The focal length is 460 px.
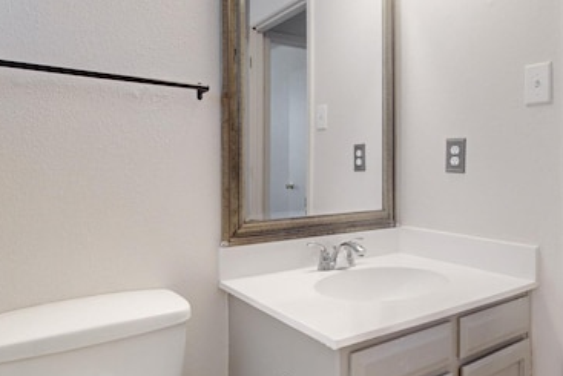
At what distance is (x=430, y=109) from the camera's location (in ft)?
5.45

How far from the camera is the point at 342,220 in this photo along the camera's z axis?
166cm

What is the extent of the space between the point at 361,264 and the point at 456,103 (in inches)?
25.2

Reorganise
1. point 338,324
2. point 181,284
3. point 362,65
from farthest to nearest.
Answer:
point 362,65 > point 181,284 > point 338,324

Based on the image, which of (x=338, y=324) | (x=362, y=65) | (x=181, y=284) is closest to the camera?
(x=338, y=324)

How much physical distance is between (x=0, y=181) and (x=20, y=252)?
175mm

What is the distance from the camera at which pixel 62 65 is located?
1.16 meters

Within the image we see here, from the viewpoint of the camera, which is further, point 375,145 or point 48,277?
point 375,145

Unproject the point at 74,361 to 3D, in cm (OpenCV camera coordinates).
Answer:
(-44, 37, 100)

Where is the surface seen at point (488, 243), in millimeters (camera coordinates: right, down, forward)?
(664, 175, 1489)

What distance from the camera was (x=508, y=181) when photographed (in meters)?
1.43

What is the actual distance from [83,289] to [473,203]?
1.21 metres

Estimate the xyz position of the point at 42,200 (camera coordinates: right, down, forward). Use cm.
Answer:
(-59, 3, 114)

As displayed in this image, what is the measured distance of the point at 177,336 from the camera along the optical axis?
1139 mm

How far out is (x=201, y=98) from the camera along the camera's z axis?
136cm

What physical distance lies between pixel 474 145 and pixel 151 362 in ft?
3.83

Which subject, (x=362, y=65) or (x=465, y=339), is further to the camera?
(x=362, y=65)

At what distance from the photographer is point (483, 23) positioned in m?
1.47

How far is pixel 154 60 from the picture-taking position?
4.22 feet

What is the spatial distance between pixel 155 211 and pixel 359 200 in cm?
76

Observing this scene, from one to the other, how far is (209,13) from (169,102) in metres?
0.30

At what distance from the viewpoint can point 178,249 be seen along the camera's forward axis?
1.34m
